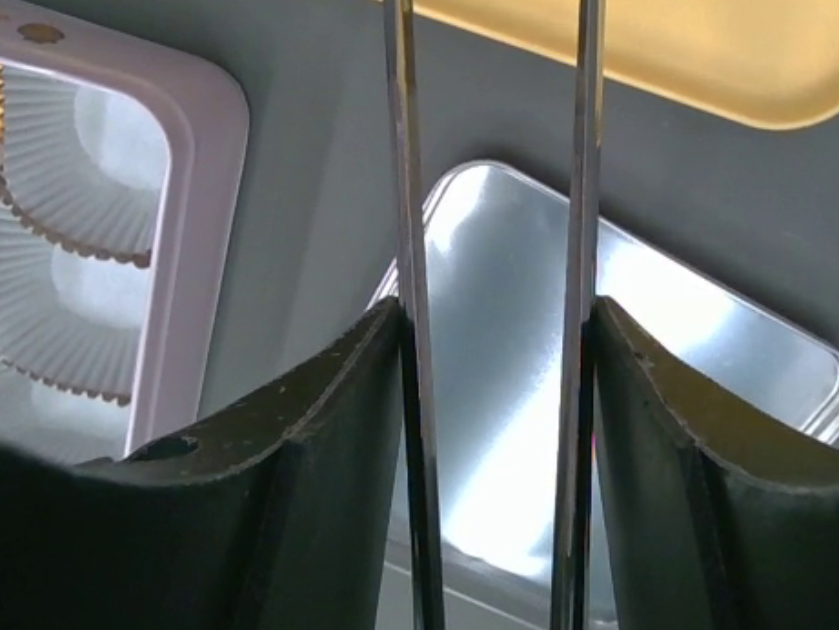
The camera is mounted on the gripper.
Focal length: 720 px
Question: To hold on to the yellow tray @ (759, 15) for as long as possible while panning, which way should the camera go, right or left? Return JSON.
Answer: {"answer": "right"}

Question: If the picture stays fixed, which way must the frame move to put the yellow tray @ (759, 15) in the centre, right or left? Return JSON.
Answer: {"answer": "right"}

